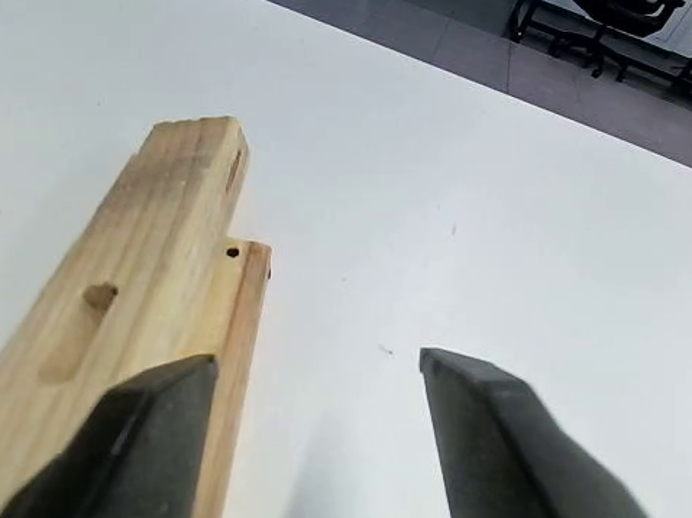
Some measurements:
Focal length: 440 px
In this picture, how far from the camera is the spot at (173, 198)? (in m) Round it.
Close to 0.15 metres.
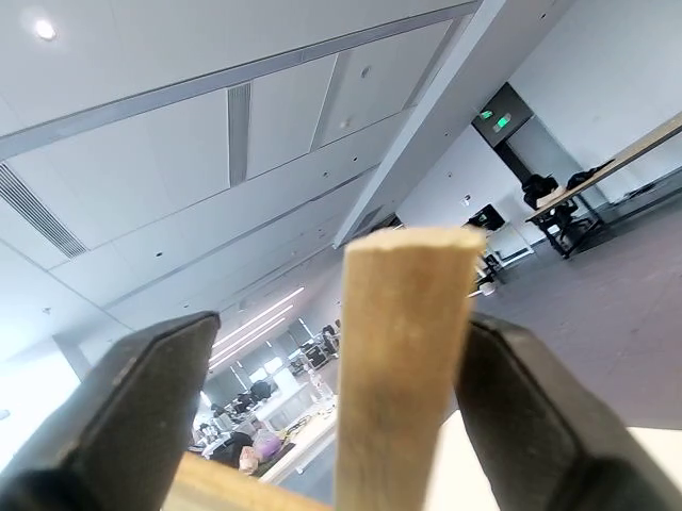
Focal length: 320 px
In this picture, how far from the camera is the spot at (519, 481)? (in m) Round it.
Close to 0.06 metres.
